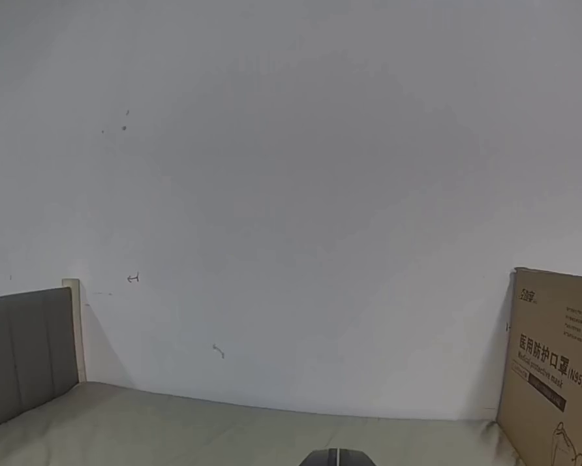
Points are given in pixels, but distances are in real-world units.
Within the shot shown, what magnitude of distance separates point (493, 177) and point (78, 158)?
1.488 metres

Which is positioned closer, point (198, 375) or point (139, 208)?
point (198, 375)

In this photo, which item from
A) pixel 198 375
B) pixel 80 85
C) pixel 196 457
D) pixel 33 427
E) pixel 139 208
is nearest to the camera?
pixel 196 457

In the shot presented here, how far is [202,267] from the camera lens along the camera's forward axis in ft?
3.925

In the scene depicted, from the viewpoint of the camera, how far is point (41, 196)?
4.467 ft

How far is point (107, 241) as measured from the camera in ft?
4.196

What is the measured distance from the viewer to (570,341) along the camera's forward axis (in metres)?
0.613

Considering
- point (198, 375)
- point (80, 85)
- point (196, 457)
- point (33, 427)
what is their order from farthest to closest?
point (80, 85) → point (198, 375) → point (33, 427) → point (196, 457)

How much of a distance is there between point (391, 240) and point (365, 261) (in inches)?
3.96

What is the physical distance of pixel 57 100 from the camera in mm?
1376

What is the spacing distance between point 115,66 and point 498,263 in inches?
61.71

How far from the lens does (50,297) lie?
1127 mm

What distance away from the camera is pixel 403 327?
1.056 metres

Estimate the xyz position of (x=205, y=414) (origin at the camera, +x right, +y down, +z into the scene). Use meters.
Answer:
(-0.272, 0.536, 1.019)

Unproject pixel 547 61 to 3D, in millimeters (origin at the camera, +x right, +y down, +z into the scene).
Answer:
(837, -639, 999)

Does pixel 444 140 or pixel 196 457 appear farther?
pixel 444 140

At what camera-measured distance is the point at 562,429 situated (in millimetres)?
562

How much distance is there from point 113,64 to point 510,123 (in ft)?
4.804

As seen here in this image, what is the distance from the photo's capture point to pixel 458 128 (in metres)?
1.055

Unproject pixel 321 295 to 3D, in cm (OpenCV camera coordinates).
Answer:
(9.1, 18.8, 111.2)

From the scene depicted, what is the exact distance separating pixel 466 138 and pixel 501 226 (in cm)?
29.1

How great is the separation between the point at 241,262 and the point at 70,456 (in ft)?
2.452
